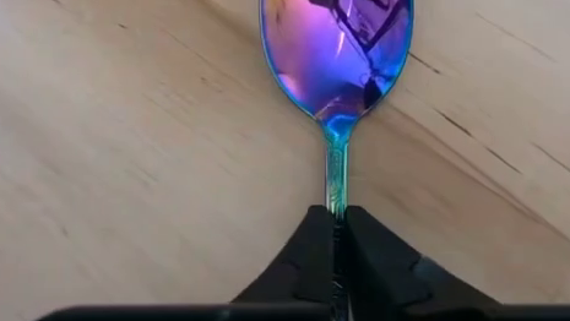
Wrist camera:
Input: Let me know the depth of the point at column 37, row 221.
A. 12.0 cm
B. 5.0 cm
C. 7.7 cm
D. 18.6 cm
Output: A
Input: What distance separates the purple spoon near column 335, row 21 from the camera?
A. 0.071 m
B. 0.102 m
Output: B
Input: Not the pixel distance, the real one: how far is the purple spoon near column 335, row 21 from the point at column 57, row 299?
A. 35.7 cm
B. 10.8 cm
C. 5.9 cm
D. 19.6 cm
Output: B
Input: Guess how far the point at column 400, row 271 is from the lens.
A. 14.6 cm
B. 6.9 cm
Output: B
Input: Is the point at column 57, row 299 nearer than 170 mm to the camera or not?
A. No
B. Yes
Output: B
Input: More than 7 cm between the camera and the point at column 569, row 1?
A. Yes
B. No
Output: A
